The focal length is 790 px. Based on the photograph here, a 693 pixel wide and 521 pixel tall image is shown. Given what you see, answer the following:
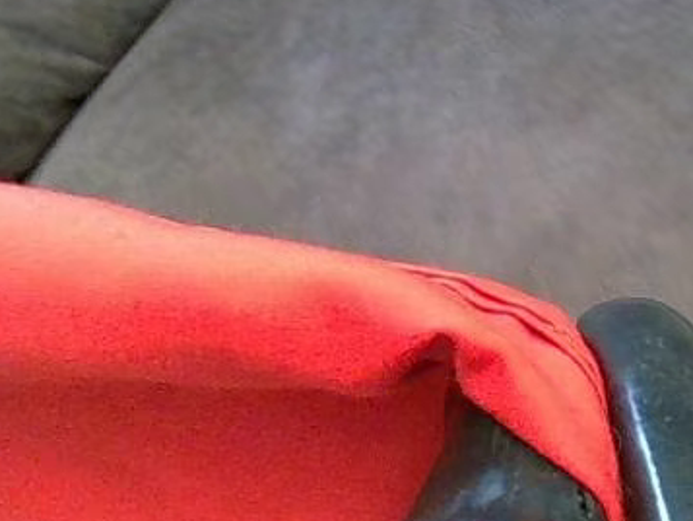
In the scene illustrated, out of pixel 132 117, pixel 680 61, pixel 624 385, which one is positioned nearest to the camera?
pixel 624 385

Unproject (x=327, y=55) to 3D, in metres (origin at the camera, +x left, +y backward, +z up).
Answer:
(0.010, -0.438, 0.114)

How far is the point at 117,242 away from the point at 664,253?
0.295m

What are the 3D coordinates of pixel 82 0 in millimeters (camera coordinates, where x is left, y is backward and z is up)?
(166, -519, 165)

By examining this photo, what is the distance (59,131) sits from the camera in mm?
508

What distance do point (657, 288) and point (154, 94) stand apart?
0.302 metres

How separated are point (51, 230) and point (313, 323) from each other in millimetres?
29

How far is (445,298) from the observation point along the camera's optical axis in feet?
0.229

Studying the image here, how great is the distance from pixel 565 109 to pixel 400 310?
1.083 ft

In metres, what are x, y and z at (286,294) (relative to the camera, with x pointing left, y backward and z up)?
(0.005, -0.070, -0.003)

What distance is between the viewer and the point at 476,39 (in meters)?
0.414

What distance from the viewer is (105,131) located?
1.519 ft

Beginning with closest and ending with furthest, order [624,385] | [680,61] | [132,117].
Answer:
1. [624,385]
2. [680,61]
3. [132,117]

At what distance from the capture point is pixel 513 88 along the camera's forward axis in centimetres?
38.8

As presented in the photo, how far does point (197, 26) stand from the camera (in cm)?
49.3

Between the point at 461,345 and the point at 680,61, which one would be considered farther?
the point at 680,61

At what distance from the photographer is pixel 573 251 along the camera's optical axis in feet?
1.100

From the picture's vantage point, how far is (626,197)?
341mm

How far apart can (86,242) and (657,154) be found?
1.058ft

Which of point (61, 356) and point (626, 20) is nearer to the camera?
point (61, 356)

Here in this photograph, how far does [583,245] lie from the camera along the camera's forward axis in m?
0.336

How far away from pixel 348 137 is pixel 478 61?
0.079 metres

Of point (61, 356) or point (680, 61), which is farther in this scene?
point (680, 61)
